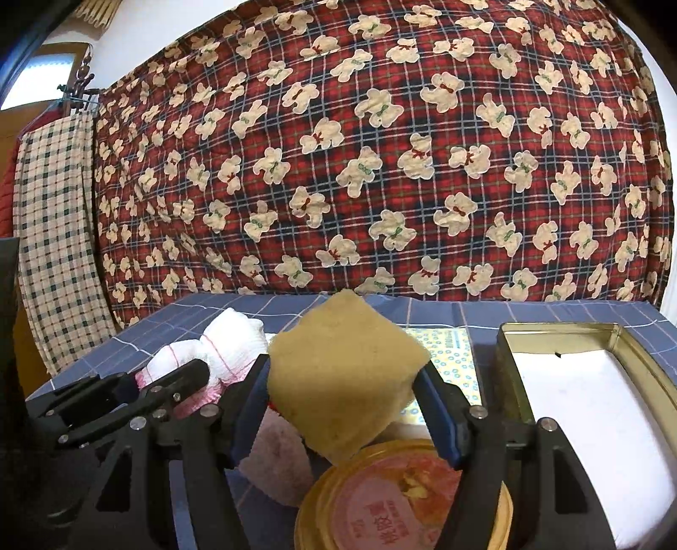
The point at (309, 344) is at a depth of 0.11 m.
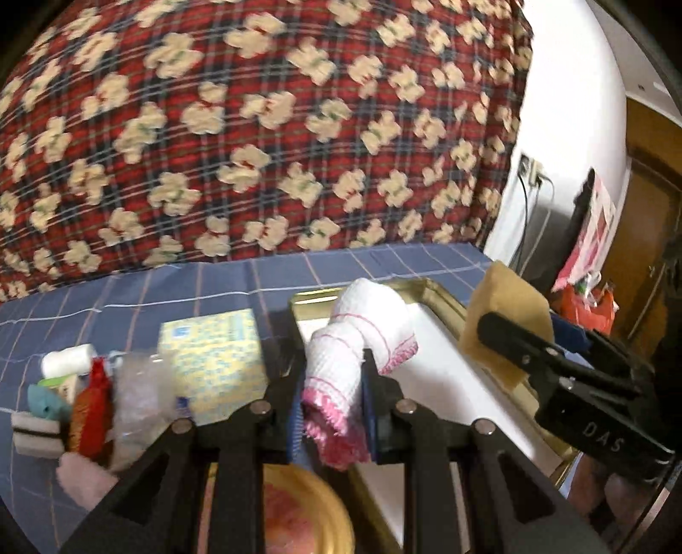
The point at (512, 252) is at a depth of 0.76 m.
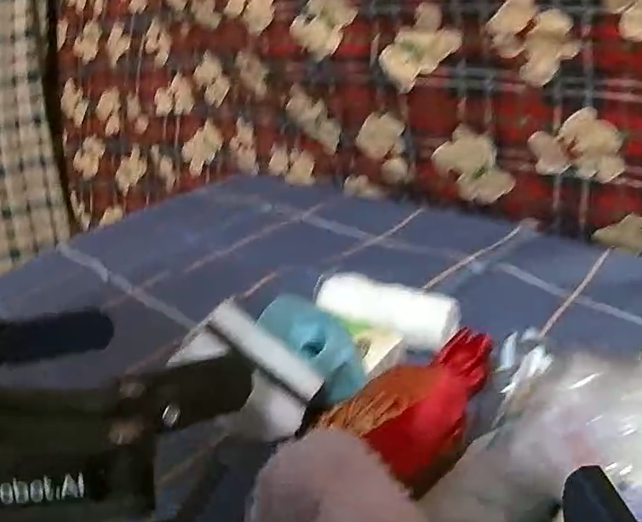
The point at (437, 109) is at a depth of 0.44 m.
